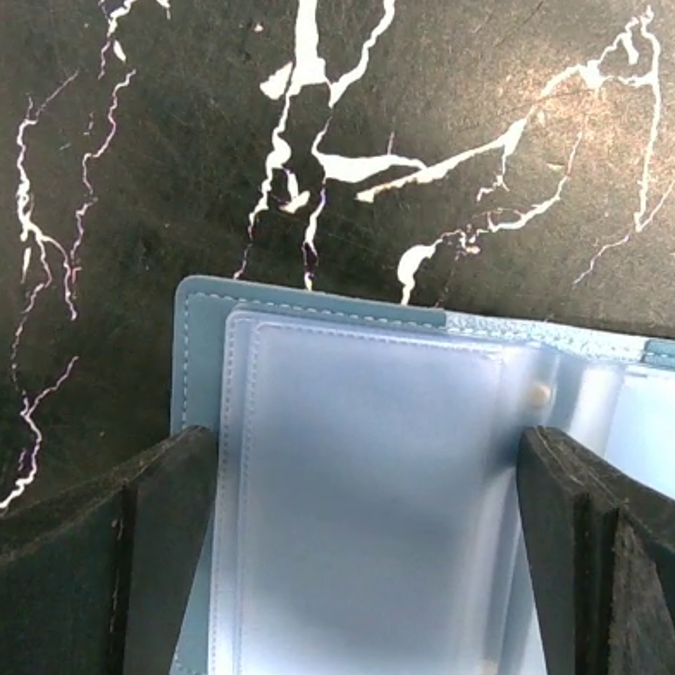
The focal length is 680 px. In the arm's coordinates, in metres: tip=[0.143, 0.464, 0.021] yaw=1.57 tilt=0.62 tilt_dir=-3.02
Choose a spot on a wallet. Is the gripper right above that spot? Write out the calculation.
Wallet: pixel (364, 584)
Where the gripper would land: (365, 439)
Error right in the image ≈ 0.000 m
Error up in the image ≈ -0.037 m
Image right, in the arm's axes = (cos(yaw), sin(yaw)) = (cos(1.57), sin(1.57)) = (0.001, 1.000)
Image up, in the arm's axes = (-sin(yaw), cos(yaw)) = (-1.000, 0.001)
Move = error right · image right + error up · image up = 0.000 · (0.001, 1.000) + (-0.037) · (-1.000, 0.001) = (0.037, 0.000) m
Goal = tip + move = (0.143, 0.464) + (0.037, 0.000) = (0.180, 0.464) m
Distance to move = √(0.037² + 0.000²) = 0.037 m
Lined up (within 0.02 m)? 0.037 ≥ 0.02, so no
